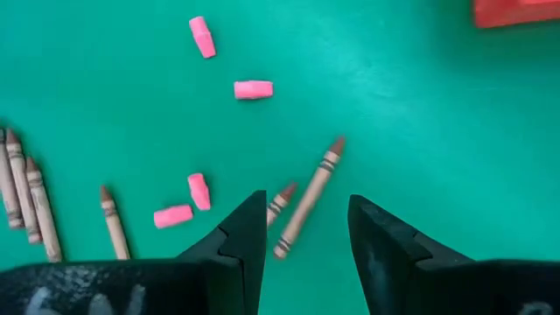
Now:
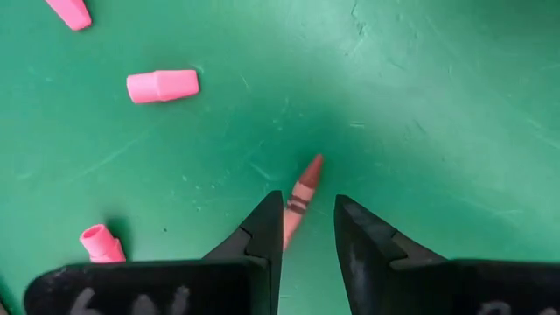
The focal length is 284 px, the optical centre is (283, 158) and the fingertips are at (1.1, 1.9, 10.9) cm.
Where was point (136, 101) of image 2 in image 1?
[237, 97]
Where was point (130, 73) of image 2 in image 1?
[235, 80]
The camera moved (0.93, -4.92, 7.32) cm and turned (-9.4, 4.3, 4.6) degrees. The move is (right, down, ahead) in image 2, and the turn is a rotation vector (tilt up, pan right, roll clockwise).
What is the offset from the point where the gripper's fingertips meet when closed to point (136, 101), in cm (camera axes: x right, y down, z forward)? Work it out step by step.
In image 1: (237, 97)
Lens distortion: small
With the camera's turn undone = (237, 97) rotated by (9.4, -4.3, -4.6) degrees = (205, 50)
Parallax in x = 205 - 136 = 69 px
Pixels from centre = 205 - 283 = -78 px
Depth = (focal length * move right - pixels from centre * move ahead) / parallax = (284 * 0.93 - (-78) * 7.32) / 69 = (264.12 - (-570.96)) / 69 = 835.08 / 69 = 12.1 cm
Right of the camera = (x - centre x) * depth / focal length = (136 - 283) * 12.1 / 284 = -6.3 cm
Down from the camera = (y - centre y) * depth / focal length = (101 - 158) * 12.1 / 284 = -2.4 cm
Offset = (right, down, depth) - fingertips = (-6.3, -2.4, 12.1) - (1.1, 1.9, 10.9) = (-7.4, -4.3, 1.2) cm
Would the fingertips close on that exact spot? no
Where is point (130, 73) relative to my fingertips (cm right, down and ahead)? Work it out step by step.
In image 1: (235, 80)
Lens distortion: small
With the camera's turn undone = (235, 80) rotated by (9.4, -4.3, -4.6) degrees = (200, 31)
Parallax in x = 200 - 130 = 70 px
Pixels from centre = 200 - 283 = -83 px
Depth = (focal length * move right - pixels from centre * move ahead) / parallax = (284 * 0.93 - (-83) * 7.32) / 70 = (264.12 - (-607.56)) / 70 = 871.68 / 70 = 12.5 cm
Right of the camera = (x - centre x) * depth / focal length = (130 - 283) * 12.5 / 284 = -6.7 cm
Down from the camera = (y - centre y) * depth / focal length = (73 - 158) * 12.5 / 284 = -3.7 cm
Offset = (right, down, depth) - fingertips = (-6.7, -3.7, 12.5) - (1.1, 1.9, 10.9) = (-7.8, -5.6, 1.6) cm
Would the fingertips close on that exact spot? no
